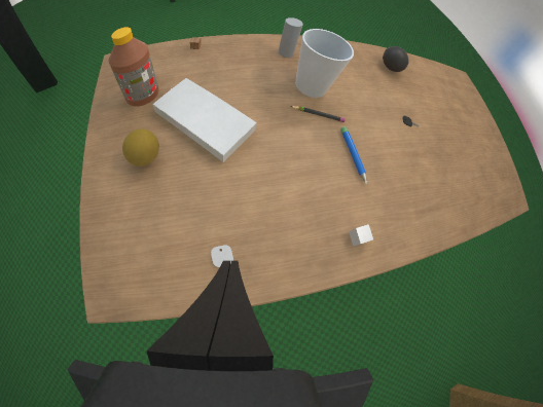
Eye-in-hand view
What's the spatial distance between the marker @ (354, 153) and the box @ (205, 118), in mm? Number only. 246
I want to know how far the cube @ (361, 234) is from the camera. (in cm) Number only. 34.3
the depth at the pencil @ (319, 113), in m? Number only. 0.420
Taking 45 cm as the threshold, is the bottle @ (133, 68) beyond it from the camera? No.
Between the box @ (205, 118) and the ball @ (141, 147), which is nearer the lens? ball
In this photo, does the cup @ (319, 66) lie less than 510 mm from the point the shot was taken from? Yes.
